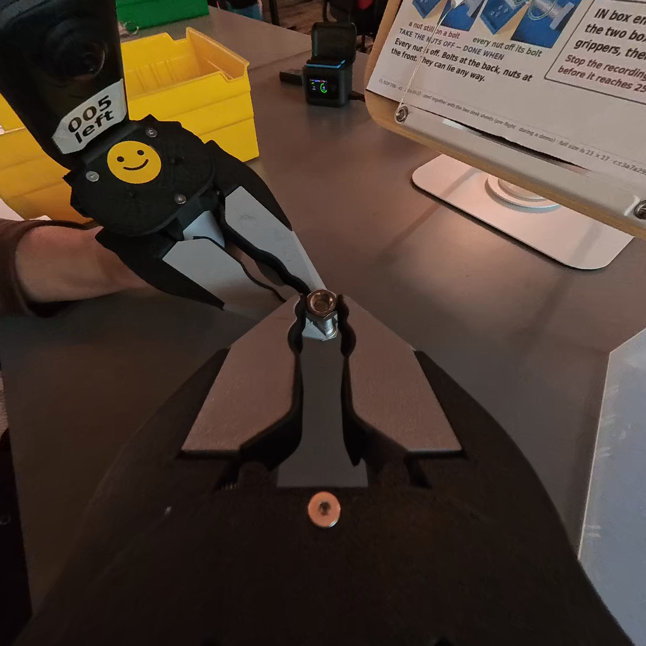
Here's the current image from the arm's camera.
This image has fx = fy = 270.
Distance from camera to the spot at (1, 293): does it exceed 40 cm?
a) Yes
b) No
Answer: b)
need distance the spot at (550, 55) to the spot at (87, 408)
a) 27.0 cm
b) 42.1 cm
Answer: b)
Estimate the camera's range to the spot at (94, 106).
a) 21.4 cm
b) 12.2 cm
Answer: b)
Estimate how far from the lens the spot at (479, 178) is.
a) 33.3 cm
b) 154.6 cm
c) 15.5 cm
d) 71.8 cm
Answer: a)
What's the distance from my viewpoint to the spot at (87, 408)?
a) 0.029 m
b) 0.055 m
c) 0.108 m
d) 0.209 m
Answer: d)
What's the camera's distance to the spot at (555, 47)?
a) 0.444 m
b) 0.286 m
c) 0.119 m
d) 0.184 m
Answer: d)
